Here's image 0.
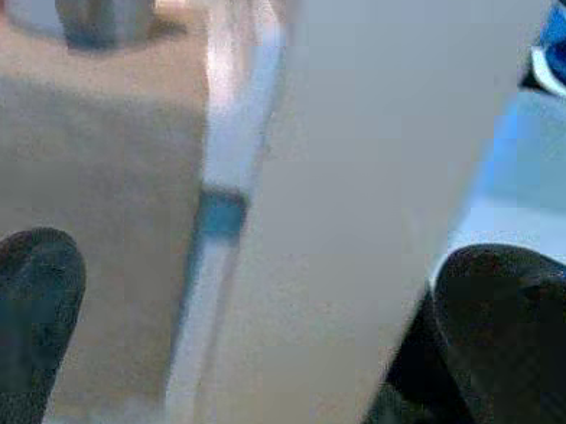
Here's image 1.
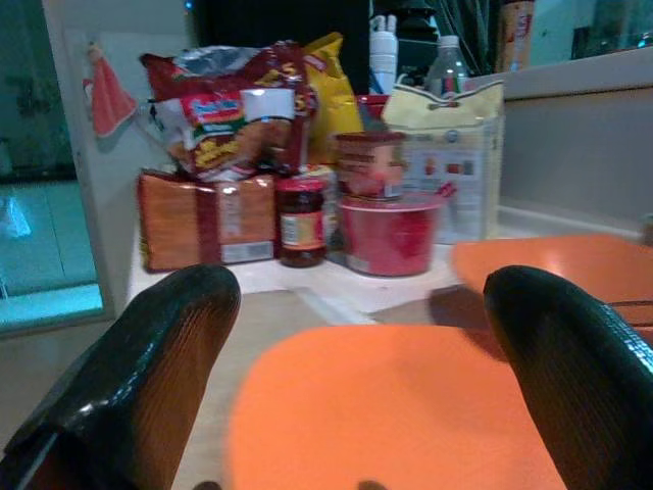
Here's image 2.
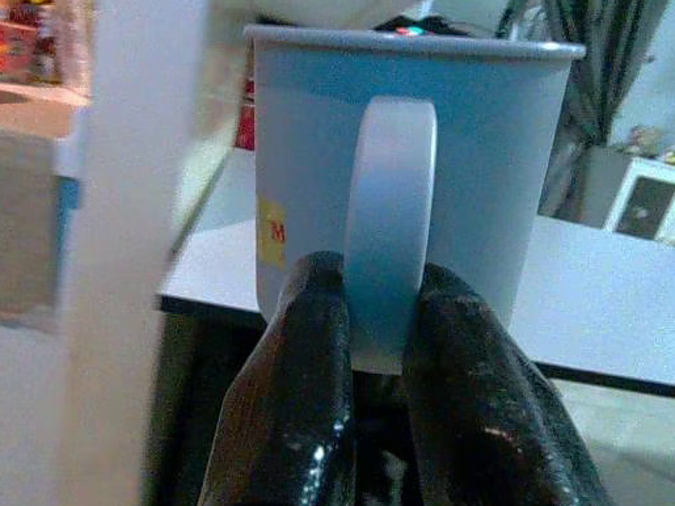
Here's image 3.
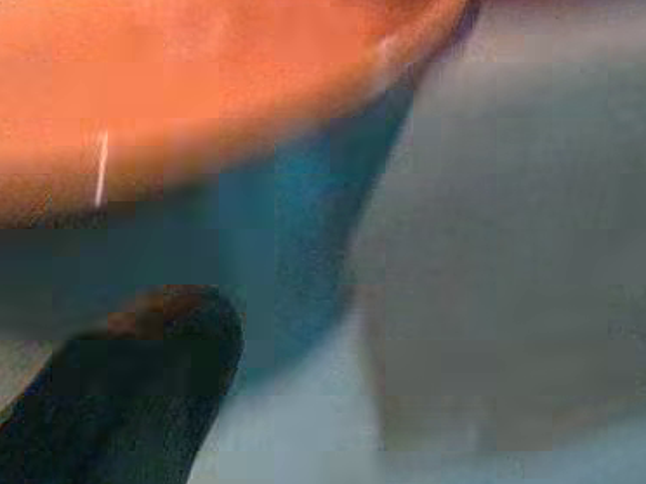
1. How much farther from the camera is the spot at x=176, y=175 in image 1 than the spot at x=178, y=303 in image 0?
22.1 cm.
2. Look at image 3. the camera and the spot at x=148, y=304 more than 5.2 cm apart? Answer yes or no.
Yes.
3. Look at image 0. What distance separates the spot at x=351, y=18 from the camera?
Approx. 22.1 cm.
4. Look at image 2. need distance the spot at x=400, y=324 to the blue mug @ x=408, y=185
Approx. 2.2 cm.
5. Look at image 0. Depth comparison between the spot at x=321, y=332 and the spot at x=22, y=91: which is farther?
The spot at x=321, y=332.
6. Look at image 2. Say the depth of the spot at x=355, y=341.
Approx. 8.7 cm.
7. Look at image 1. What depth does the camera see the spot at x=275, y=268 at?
Approx. 51.4 cm.
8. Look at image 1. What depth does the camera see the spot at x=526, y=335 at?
Approx. 8.4 cm.
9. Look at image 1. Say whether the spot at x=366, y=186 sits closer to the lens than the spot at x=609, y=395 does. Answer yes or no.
No.
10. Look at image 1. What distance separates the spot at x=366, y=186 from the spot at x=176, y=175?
Approx. 23.2 cm.
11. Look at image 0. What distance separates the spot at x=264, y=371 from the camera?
Approx. 30.3 cm.
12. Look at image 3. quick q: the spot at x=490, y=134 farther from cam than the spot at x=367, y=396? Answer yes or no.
No.
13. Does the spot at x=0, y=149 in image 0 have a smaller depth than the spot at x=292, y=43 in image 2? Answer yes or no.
No.
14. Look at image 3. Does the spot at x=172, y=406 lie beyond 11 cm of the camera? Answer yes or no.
No.
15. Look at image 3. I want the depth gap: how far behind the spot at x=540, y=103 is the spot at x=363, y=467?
Approx. 10.0 cm.
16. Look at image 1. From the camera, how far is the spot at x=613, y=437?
Approx. 6.2 cm.
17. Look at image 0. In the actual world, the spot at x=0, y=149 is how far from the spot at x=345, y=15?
Approx. 14.7 cm.
